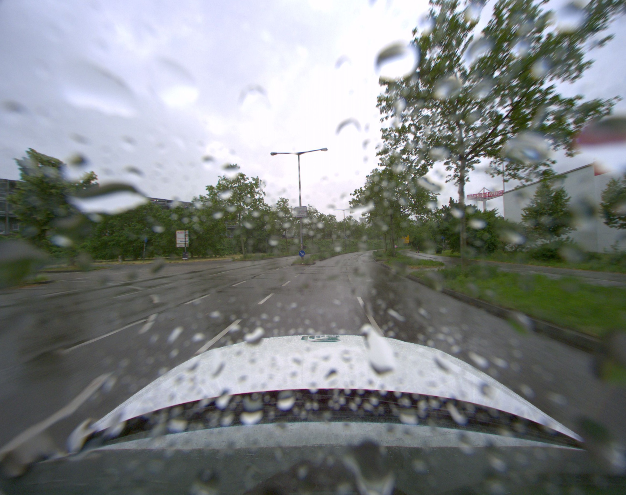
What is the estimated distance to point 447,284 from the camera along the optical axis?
8.16 meters

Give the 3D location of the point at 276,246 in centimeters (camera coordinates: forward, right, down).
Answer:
(7132, -1244, 26)

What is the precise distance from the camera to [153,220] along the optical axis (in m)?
43.9

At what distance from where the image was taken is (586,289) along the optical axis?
614 cm

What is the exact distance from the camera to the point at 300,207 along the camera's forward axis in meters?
21.1

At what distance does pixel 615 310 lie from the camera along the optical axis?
423 centimetres

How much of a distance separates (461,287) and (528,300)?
2.10 metres

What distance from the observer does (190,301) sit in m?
6.67

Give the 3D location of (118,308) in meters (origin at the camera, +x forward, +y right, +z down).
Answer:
(6.00, -5.08, 1.57)

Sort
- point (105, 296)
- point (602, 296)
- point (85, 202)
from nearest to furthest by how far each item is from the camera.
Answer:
point (602, 296)
point (105, 296)
point (85, 202)

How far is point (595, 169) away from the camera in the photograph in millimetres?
22835

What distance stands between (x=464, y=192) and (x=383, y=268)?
23.7 ft

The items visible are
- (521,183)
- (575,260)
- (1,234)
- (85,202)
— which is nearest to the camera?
(521,183)

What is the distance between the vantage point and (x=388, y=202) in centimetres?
2232

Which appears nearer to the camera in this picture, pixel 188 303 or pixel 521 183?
pixel 188 303

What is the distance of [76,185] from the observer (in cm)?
2019

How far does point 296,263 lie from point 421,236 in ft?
132

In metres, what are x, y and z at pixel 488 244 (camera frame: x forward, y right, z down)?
(20.03, 14.68, -0.16)

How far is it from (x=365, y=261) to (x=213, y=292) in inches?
697

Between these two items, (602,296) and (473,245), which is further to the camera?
(473,245)

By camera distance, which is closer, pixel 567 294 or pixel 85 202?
pixel 567 294

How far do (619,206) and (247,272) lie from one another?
25.8 metres

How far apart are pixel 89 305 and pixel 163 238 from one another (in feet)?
103
